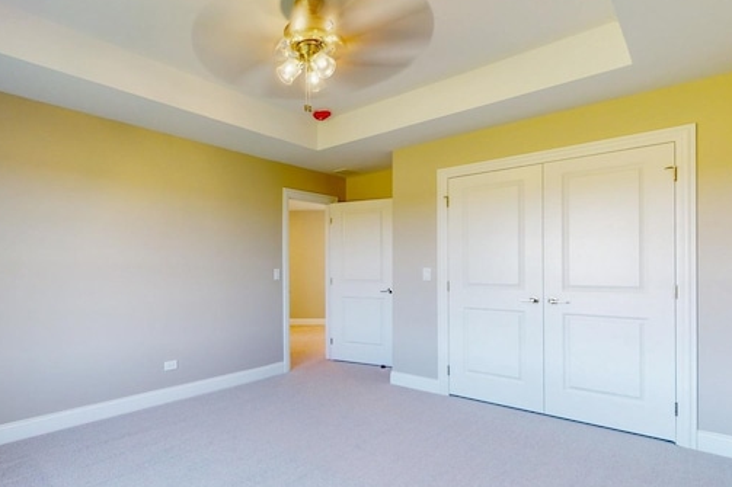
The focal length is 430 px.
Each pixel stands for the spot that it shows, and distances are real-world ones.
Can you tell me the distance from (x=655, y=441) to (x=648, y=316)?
83 cm

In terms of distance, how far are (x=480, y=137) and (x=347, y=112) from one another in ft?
4.04

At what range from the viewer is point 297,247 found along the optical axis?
874cm

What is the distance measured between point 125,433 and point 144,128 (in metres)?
2.46

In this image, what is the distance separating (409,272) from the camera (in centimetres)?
419

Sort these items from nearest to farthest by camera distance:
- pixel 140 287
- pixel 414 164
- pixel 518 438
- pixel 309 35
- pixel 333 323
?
pixel 309 35
pixel 518 438
pixel 140 287
pixel 414 164
pixel 333 323

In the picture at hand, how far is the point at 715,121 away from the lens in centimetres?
276

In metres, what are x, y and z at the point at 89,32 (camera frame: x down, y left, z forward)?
(-1.28, 1.69, 2.60)

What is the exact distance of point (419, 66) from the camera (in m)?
3.07

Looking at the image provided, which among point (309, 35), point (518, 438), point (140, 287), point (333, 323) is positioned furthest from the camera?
point (333, 323)

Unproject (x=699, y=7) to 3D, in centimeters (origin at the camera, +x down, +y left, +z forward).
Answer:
(-108, -153, 206)

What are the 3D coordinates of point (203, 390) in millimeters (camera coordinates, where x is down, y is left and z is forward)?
(1396, 1548, 3916)

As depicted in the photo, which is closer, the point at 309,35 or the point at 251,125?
the point at 309,35

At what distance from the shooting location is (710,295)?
8.87ft

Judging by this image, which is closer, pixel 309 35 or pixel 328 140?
pixel 309 35

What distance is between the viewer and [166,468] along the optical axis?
2412 mm

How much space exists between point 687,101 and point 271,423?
362 cm

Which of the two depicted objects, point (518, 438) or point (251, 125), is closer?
point (518, 438)

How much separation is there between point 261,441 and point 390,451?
34.8 inches

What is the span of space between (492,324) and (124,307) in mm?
3101

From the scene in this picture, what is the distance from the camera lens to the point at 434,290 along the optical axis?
13.2 ft

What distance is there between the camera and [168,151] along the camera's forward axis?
380 cm

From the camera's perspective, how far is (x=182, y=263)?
3.87 m
